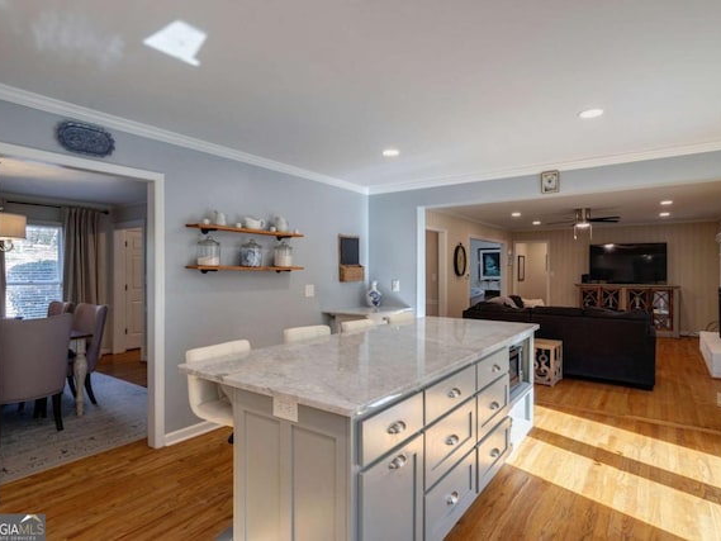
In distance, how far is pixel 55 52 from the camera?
1964 millimetres

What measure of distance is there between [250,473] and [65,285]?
5.84 m

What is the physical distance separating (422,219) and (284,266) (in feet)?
5.70

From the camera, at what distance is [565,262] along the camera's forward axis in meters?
9.27

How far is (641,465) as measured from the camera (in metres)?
2.71

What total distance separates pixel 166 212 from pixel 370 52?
1.98 m

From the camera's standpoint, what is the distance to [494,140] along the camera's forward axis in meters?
3.16

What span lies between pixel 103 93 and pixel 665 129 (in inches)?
144

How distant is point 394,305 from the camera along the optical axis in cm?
484

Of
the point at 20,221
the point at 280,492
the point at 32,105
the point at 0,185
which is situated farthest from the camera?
the point at 0,185

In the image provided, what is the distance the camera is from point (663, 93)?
2.30m

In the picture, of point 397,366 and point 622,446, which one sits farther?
point 622,446

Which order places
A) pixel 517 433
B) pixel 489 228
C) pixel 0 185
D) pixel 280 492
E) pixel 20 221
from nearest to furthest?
pixel 280 492 → pixel 517 433 → pixel 20 221 → pixel 0 185 → pixel 489 228

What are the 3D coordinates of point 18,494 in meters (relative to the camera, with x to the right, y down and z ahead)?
(-1.98, 1.30, 2.45)

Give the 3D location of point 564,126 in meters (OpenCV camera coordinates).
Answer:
(1.41, -1.00, 2.84)

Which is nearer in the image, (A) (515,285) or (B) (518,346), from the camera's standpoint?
(B) (518,346)

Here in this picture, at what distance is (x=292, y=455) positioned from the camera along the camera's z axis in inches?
59.4

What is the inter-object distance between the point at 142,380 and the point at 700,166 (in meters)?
5.94

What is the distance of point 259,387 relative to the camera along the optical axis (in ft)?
4.95

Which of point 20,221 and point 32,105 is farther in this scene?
point 20,221

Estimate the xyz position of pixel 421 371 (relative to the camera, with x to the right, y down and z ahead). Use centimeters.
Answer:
(25, 41, 168)

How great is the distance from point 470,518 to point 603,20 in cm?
240

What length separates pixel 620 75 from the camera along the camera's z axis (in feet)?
6.86
